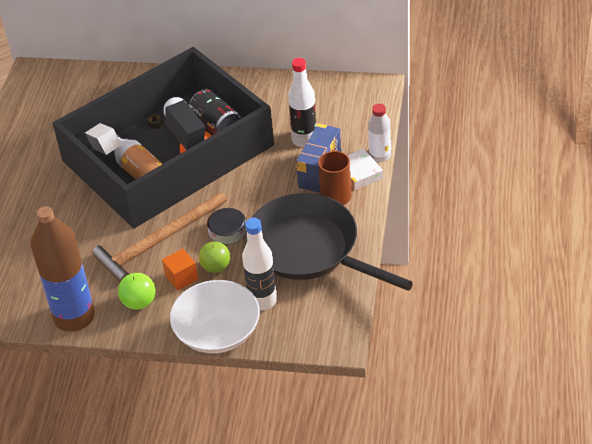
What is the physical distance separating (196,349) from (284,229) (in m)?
0.401

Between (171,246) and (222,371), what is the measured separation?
728mm

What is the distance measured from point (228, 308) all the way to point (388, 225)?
997 millimetres

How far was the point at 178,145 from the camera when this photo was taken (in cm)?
310.2

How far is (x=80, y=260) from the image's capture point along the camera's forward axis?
263.4cm

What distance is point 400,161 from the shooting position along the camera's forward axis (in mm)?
3451

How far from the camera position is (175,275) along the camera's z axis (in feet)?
9.046

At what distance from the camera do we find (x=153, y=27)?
3.242m

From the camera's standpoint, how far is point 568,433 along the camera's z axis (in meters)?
3.316

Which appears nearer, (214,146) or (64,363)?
(214,146)

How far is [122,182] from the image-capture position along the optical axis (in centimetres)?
285.7

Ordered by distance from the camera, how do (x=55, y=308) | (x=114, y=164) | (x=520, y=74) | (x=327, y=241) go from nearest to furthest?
(x=55, y=308)
(x=327, y=241)
(x=114, y=164)
(x=520, y=74)

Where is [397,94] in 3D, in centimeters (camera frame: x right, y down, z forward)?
(24.5, -30.7, 318.4)

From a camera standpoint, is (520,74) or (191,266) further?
(520,74)

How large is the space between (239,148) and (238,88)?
15.0 cm

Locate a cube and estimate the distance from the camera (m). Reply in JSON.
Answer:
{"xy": [179, 269], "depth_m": 2.761}

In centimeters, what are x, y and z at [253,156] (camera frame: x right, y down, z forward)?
(-9.8, -15.2, 306.1)

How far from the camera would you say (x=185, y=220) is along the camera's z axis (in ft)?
9.525
